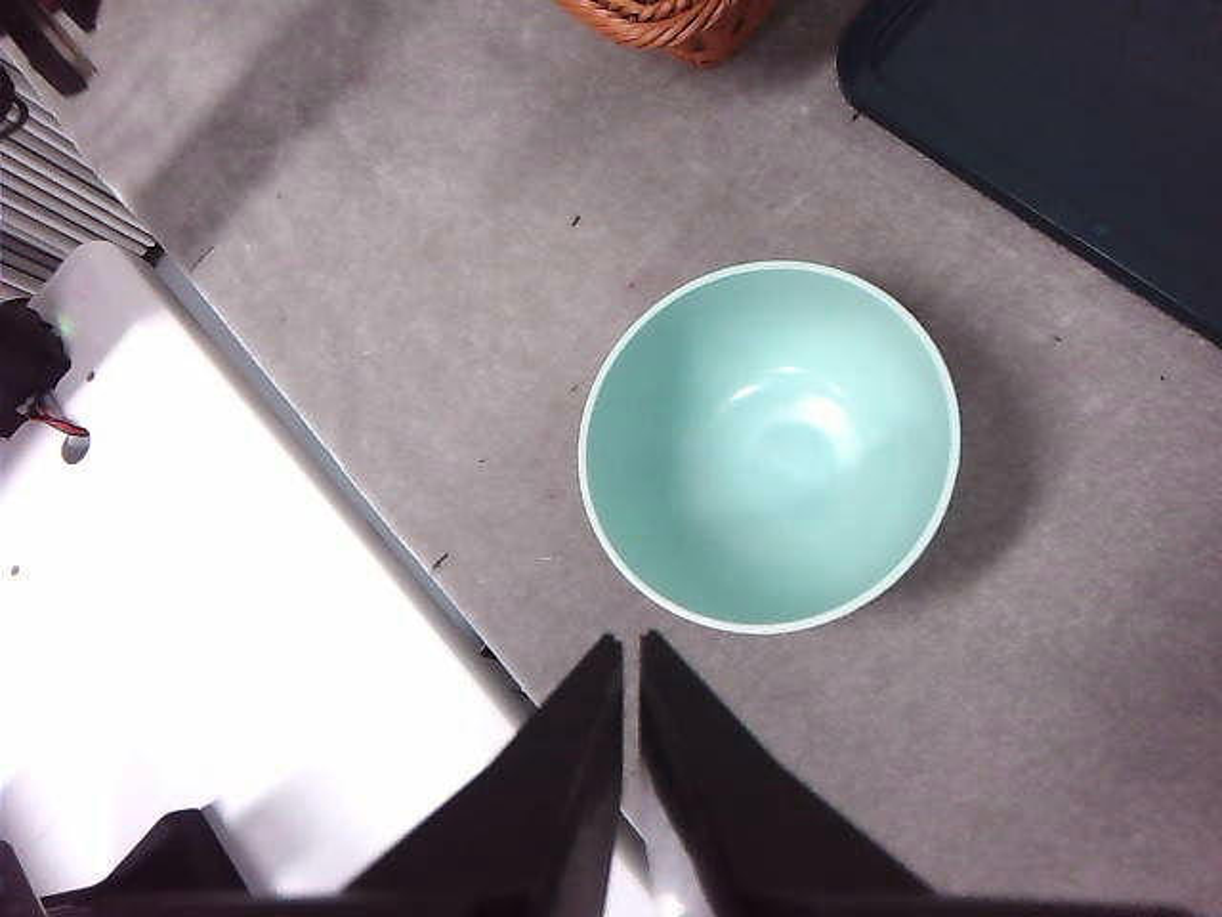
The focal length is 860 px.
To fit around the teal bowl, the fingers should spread 11.8 cm.
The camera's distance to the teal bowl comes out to 32.1 cm.
